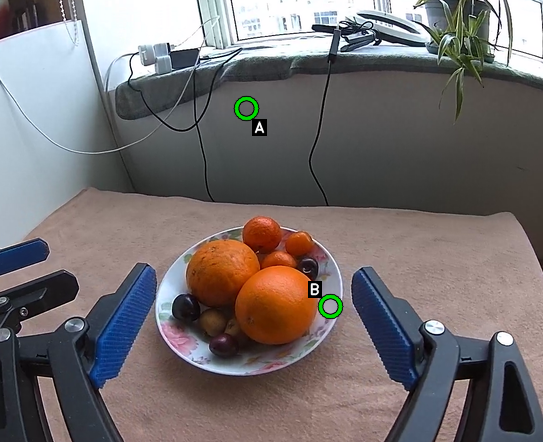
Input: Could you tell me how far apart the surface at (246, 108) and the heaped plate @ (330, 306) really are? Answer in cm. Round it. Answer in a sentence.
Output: The direct distance between the surface at (246, 108) and the heaped plate @ (330, 306) works out to 37 centimetres.
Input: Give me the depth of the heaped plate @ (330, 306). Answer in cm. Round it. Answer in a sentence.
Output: The distance from the camera to the heaped plate @ (330, 306) is 23 centimetres.
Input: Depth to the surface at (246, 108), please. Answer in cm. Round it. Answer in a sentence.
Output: From the lens, the surface at (246, 108) is about 46 centimetres away.
